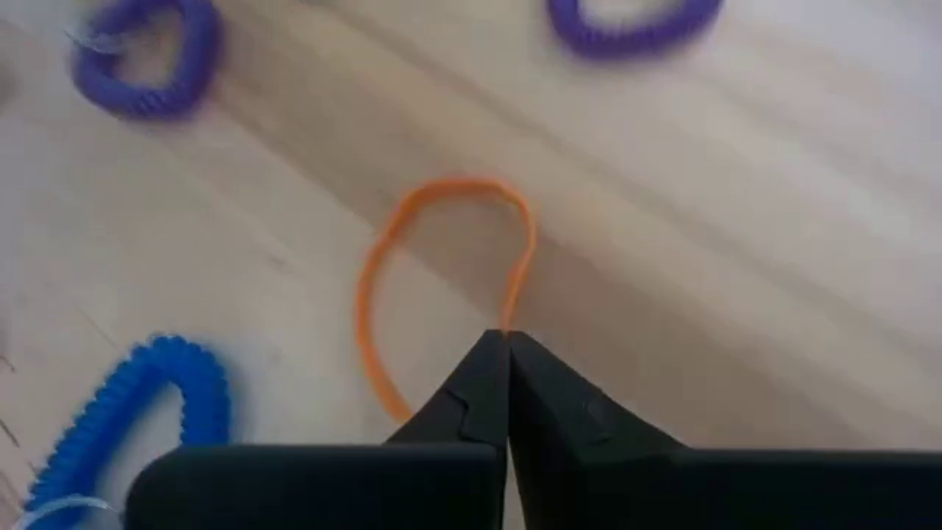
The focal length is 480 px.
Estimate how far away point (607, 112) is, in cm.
13.5
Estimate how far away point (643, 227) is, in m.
0.123
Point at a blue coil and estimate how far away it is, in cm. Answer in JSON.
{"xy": [174, 361], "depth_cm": 11.7}
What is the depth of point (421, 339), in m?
0.120
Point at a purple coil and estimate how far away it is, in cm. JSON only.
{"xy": [599, 43], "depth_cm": 13.8}
